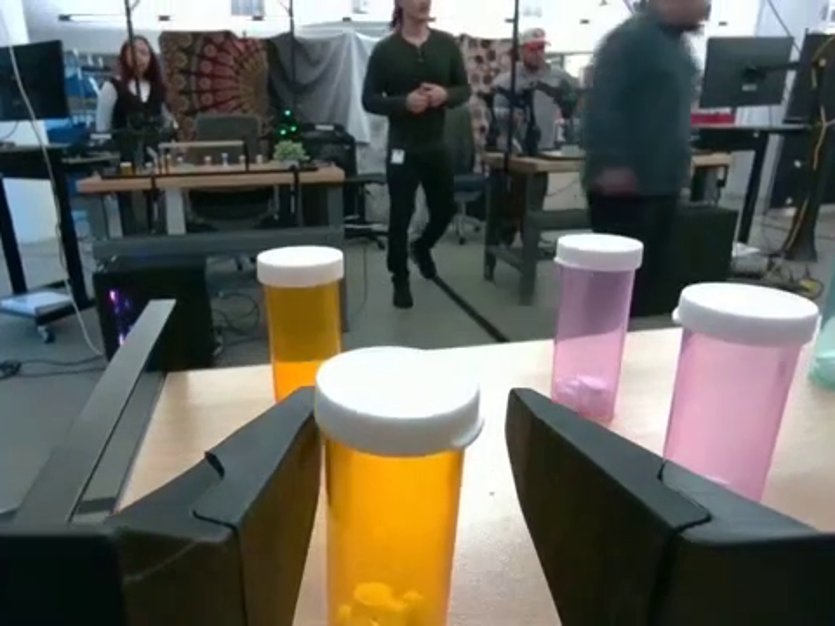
If objects are stored in an array ordered by image column, with index 0 at the left, which gets the last index: the orange medicine bottle seen at (399, 423) or the pink bottle seen at (747, 322)? -> the pink bottle
Suppose a detector swapped the horizontal pixel positions of the orange medicine bottle seen at (399, 423) and the pink bottle seen at (747, 322), with x growing rightward. Would the x-value it gives the orange medicine bottle seen at (399, 423) be too large or too small? -> too large
In a depth image where larger numbers mean farther from the camera, which would have the larger value, the orange medicine bottle seen at (399, 423) or the pink bottle seen at (747, 322)? -> the pink bottle
